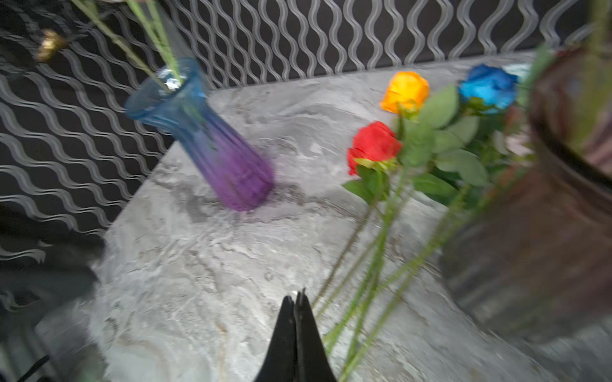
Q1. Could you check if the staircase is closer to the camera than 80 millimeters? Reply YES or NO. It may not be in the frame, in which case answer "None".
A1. None

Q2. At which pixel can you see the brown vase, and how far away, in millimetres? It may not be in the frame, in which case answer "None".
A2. x=530, y=248, 120 millimeters

